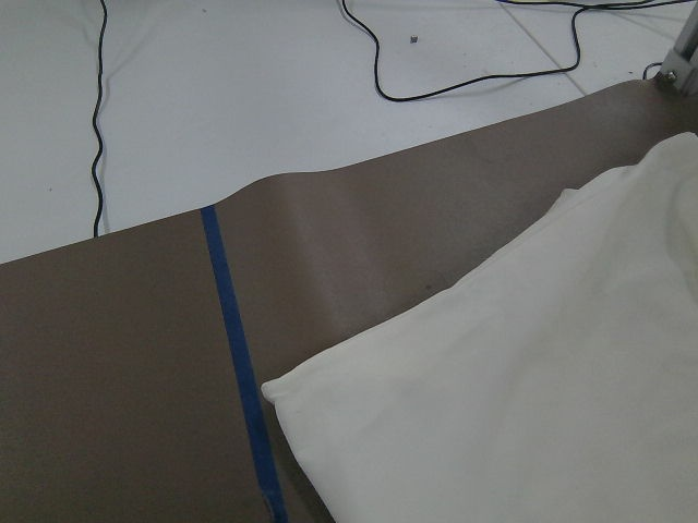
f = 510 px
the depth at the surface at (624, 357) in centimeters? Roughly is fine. Around 28 centimeters.
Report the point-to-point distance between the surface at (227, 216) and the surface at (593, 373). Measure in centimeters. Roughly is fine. Around 25 centimeters.
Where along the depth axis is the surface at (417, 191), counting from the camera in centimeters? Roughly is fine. Around 36 centimeters.
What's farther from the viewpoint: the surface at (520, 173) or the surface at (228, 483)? The surface at (520, 173).
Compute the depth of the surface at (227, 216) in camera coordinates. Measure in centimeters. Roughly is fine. Around 35 centimeters.
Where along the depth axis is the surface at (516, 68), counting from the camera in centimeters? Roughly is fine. Around 59 centimeters.
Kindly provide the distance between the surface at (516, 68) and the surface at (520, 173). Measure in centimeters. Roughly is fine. Around 30 centimeters.
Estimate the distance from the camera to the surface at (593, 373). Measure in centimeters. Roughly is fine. Around 28 centimeters.
